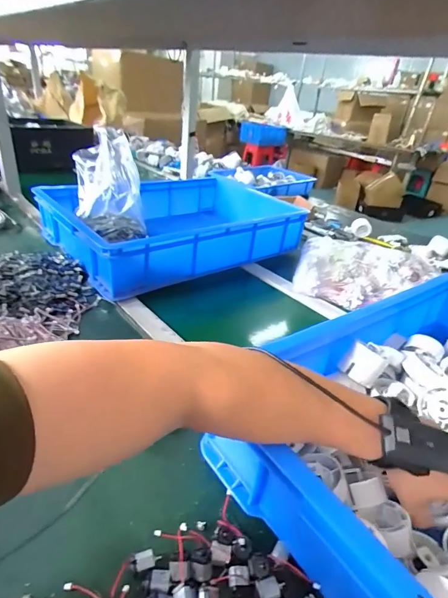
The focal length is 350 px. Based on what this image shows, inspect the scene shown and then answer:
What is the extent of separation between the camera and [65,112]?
2420mm

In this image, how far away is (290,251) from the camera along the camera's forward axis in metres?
1.024

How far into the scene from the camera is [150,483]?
421mm

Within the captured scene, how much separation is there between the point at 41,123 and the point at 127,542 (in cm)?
178.9

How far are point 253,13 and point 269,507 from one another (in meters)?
1.089

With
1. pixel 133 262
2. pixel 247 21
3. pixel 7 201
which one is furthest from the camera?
pixel 7 201

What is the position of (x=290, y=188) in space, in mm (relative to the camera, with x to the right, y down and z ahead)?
(301, -502, 1598)

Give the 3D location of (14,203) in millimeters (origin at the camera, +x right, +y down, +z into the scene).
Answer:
(-649, -295, 1100)

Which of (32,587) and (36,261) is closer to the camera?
(32,587)

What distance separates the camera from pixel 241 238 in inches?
33.50

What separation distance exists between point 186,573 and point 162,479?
4.35 inches

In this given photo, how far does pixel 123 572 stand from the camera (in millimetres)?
324

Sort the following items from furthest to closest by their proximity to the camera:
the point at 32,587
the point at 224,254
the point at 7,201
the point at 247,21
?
the point at 7,201
the point at 247,21
the point at 224,254
the point at 32,587

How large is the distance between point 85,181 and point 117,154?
112 mm

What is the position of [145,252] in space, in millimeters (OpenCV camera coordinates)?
(-152, -89, 683)

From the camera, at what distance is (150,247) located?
0.687 meters

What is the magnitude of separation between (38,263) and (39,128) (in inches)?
43.71

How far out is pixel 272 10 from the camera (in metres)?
0.850

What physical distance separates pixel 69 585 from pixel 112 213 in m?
0.779

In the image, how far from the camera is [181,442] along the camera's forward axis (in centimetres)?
45.7

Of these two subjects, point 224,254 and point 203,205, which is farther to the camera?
point 203,205

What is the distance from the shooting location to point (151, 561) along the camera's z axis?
33.3cm

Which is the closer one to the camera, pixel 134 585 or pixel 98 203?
pixel 134 585
